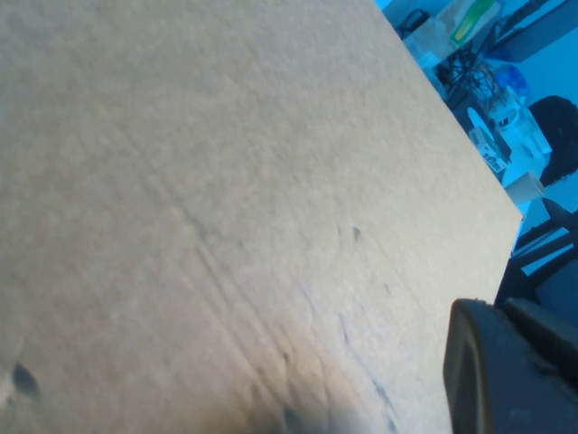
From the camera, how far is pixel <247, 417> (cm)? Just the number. 12.0
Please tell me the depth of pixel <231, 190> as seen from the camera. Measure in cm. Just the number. 15.2
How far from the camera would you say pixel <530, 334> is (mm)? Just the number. 98
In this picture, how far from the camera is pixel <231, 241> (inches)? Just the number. 5.6
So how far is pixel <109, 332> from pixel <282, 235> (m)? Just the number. 0.064
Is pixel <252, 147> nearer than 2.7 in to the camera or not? no
